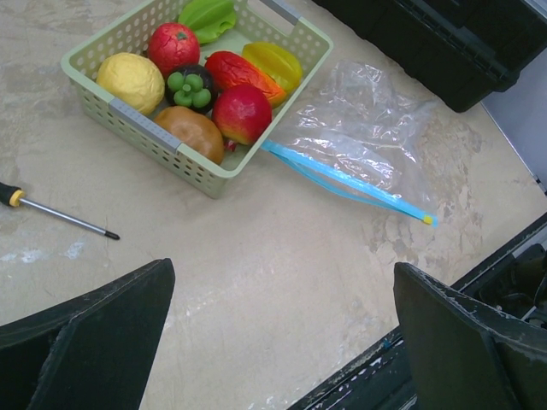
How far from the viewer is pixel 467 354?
0.079m

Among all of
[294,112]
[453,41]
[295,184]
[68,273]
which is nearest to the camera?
[68,273]

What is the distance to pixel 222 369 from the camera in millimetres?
387

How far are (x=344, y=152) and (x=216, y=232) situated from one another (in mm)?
230

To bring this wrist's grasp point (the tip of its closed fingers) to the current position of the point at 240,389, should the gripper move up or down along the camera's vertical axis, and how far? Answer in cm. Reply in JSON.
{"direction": "down", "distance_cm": 16.7}

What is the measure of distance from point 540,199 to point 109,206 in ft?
2.480

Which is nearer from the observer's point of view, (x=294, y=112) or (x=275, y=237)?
(x=275, y=237)

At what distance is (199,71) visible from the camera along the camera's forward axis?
17.77 inches

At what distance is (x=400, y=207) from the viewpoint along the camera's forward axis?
18.87 inches

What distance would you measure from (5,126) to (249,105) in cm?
26.5

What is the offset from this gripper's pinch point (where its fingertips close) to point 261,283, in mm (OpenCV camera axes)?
(-17, 67, 290)

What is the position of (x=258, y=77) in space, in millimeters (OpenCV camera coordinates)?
(-19, -170, 495)

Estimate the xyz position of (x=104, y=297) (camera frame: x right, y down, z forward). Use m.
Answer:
(-0.045, 0.025, 0.102)

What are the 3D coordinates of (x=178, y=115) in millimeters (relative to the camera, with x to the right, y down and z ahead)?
(-107, -101, 426)

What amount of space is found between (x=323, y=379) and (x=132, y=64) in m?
0.411

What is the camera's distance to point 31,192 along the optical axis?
0.400 m

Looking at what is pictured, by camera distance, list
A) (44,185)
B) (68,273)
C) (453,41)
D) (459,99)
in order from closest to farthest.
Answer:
(68,273)
(44,185)
(453,41)
(459,99)

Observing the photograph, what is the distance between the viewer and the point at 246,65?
0.492 m

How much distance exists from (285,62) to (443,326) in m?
0.479

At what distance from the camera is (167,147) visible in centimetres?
38.6

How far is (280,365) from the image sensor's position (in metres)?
0.407

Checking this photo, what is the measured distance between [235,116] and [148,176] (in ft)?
0.410

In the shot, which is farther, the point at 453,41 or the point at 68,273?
the point at 453,41

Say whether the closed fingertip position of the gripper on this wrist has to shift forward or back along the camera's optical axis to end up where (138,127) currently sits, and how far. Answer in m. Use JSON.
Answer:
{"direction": "forward", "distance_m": 0.238}

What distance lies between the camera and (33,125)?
0.429 metres

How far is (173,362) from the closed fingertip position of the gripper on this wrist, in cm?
28.3

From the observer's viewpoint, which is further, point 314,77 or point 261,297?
point 314,77
